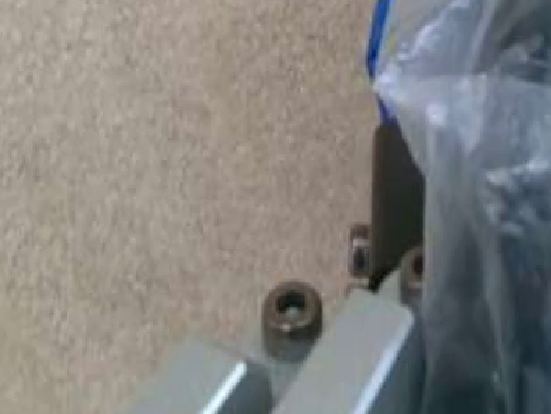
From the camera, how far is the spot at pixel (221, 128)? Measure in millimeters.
331 millimeters
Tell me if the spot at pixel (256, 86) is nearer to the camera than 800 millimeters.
yep
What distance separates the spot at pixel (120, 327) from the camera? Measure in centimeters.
35.1 centimeters
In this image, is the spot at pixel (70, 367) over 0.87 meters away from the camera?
nope
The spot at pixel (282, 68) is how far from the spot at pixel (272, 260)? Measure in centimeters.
6.9 centimeters
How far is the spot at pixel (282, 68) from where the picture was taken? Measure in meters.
0.324 meters
